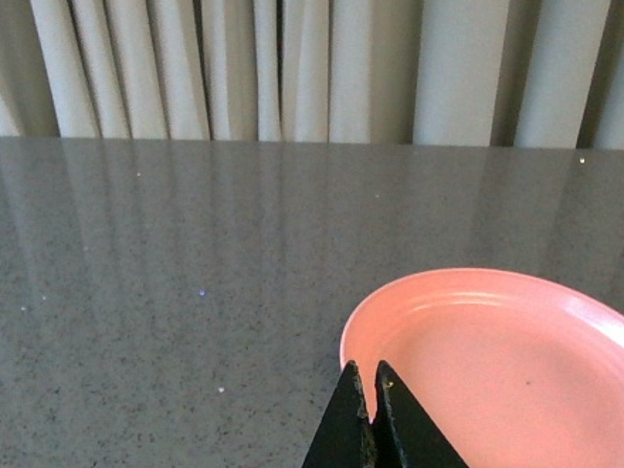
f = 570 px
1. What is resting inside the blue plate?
The plate is not blue but pink or salmon, and it looks empty.
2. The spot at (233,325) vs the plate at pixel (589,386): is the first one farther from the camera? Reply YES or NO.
YES
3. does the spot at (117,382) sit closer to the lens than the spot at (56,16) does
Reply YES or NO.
YES
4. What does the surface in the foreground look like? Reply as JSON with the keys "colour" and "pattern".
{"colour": "dark grey", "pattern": "speckled"}
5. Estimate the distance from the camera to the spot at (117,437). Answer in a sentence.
The spot at (117,437) lies at roughly 0.308 m from the camera.
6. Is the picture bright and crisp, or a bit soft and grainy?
A bit soft and grainy
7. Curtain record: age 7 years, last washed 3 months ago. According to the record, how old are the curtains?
The curtains are 7 years old.
